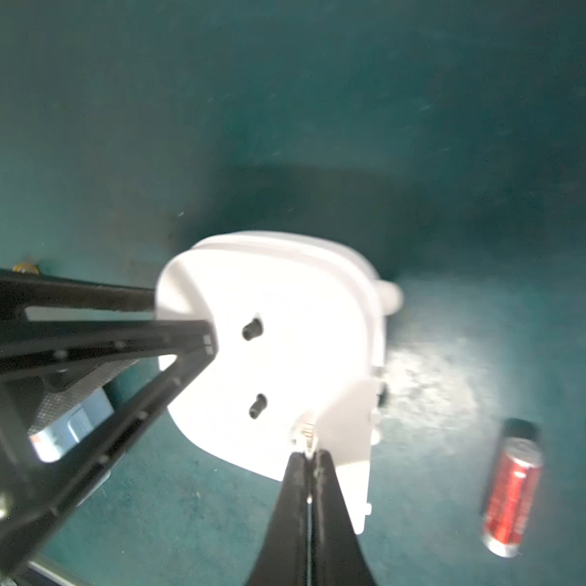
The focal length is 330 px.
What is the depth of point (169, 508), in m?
0.235
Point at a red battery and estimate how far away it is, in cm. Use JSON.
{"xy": [512, 487], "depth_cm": 13.5}
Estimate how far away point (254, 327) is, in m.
0.119
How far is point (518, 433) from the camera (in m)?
0.136
